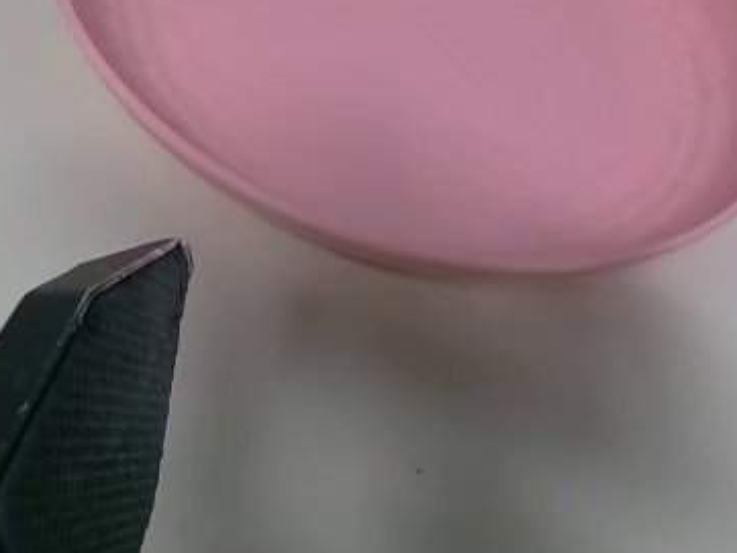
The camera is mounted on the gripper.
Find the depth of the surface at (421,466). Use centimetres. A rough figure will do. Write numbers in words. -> Fifteen centimetres
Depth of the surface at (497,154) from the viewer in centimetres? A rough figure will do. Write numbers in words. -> Twenty centimetres
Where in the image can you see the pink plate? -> (421,13)
